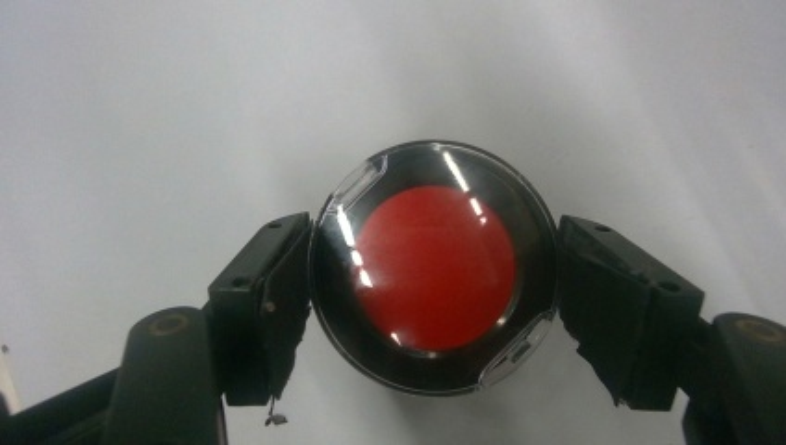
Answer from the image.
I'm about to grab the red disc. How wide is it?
0.032 meters.
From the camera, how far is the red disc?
0.082 meters.
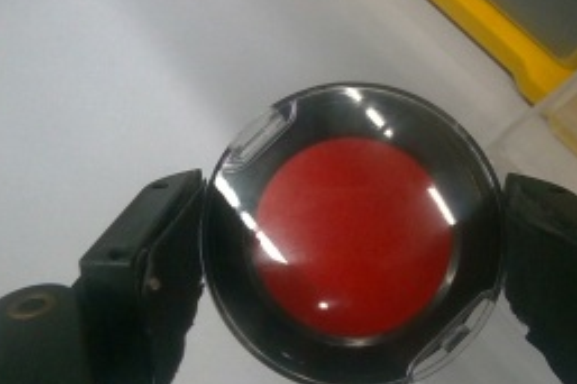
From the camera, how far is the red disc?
0.082 meters.
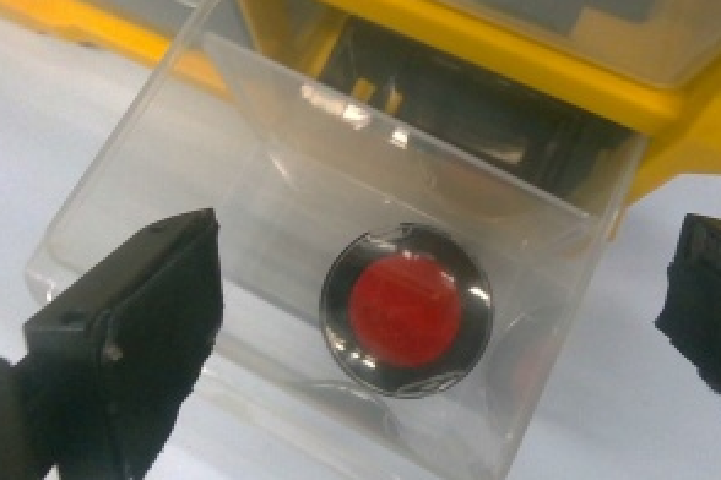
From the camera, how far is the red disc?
0.190 meters.
